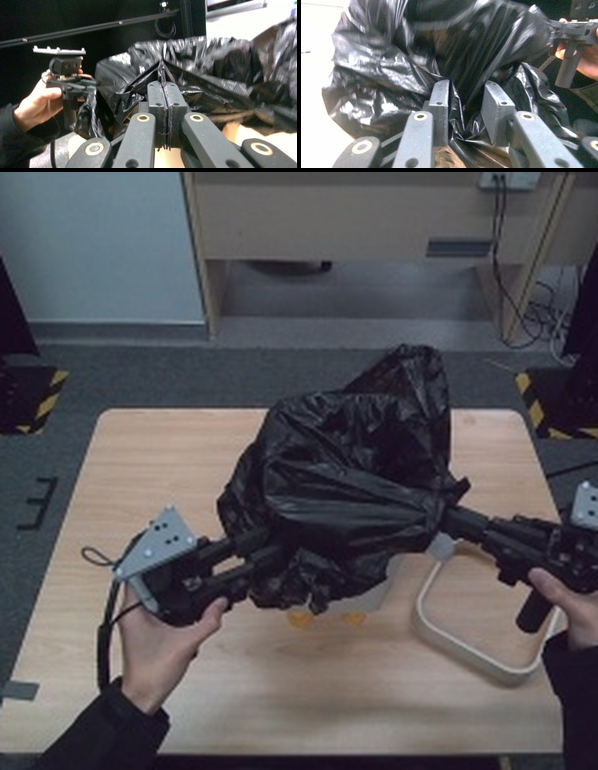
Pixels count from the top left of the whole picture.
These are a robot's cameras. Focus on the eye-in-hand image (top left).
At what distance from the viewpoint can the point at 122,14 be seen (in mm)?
1398

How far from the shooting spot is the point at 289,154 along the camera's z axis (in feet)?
1.179

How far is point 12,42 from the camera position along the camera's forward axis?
1039 millimetres

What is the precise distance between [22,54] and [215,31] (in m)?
1.823

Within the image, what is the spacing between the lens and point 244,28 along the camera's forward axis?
4.695 ft

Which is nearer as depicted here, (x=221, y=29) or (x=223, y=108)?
(x=223, y=108)

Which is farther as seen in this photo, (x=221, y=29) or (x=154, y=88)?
(x=221, y=29)

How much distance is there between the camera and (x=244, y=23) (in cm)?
141.7

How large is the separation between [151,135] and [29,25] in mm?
1433

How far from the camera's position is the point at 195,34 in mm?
1602

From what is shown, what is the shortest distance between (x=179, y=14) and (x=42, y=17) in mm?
1248

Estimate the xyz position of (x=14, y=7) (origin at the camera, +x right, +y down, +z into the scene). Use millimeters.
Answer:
(-926, -526, 1050)

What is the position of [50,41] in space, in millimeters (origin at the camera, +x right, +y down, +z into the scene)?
(-758, -329, 1177)

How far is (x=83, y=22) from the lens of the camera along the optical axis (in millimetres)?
1264

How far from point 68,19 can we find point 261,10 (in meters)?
1.603

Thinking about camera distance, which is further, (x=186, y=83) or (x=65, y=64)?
(x=65, y=64)

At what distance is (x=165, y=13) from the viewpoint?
5.128 ft
